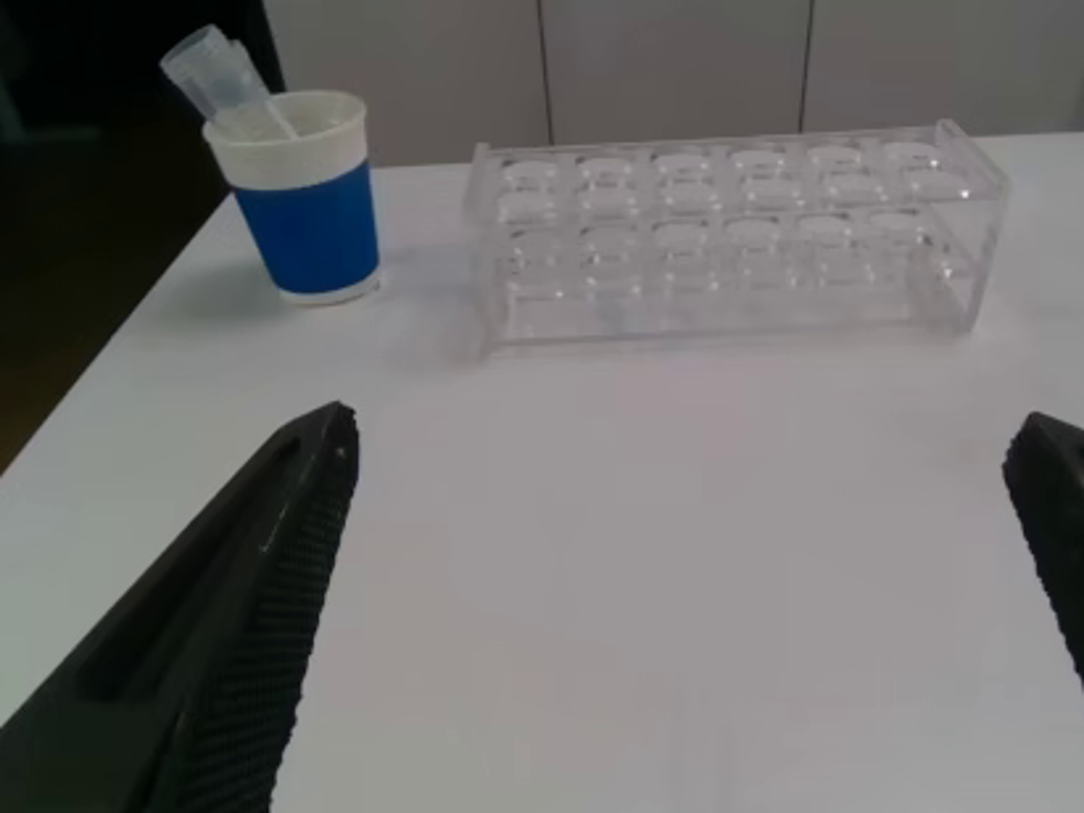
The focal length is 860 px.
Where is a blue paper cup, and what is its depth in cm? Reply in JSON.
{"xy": [296, 178], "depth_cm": 40.7}
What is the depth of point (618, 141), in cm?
137.7
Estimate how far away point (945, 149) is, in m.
0.393
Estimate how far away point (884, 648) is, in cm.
27.2
